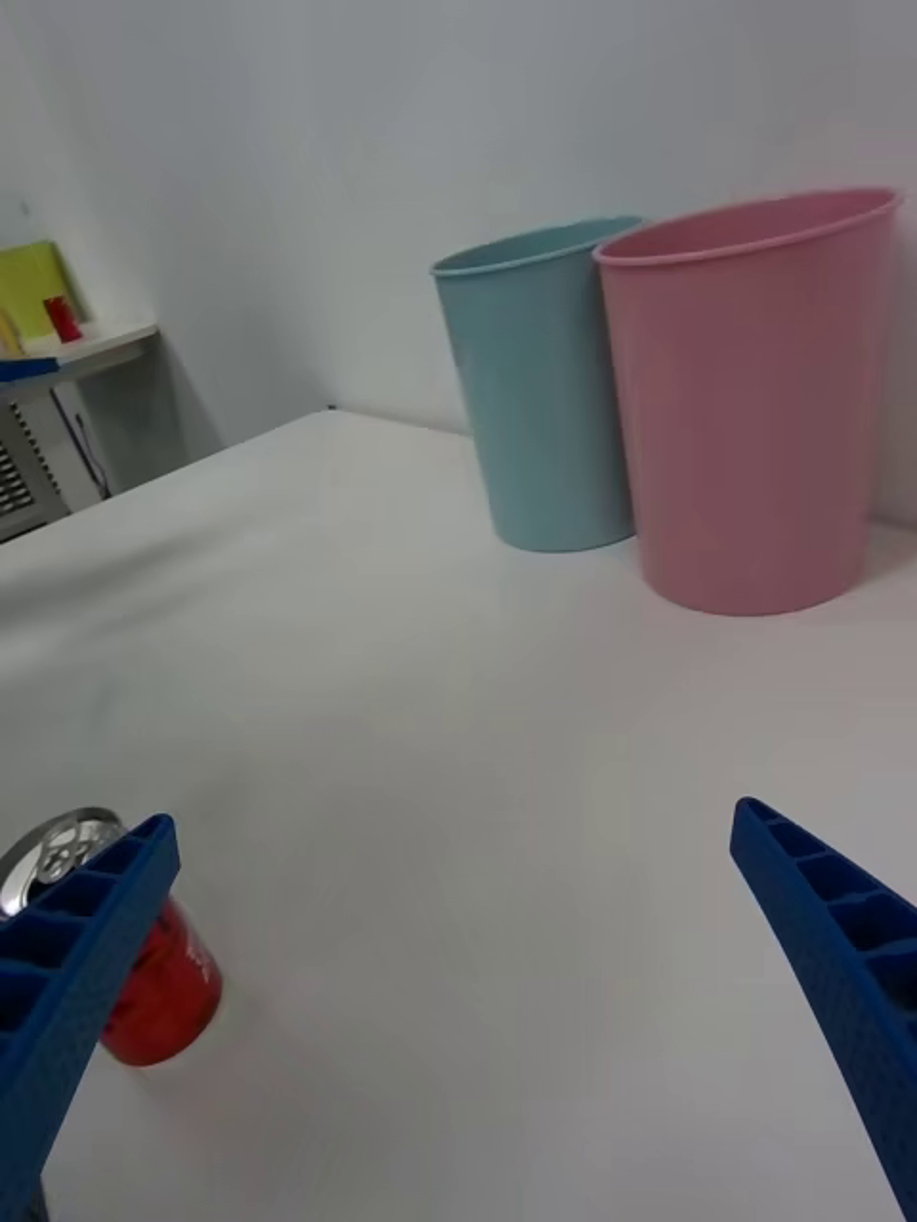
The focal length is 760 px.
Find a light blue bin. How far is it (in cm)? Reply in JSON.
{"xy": [530, 340], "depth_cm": 51.4}
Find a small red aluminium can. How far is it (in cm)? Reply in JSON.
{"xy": [172, 986], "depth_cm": 29.6}
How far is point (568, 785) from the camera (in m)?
0.392
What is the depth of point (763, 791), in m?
0.360
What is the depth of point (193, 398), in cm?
172.6
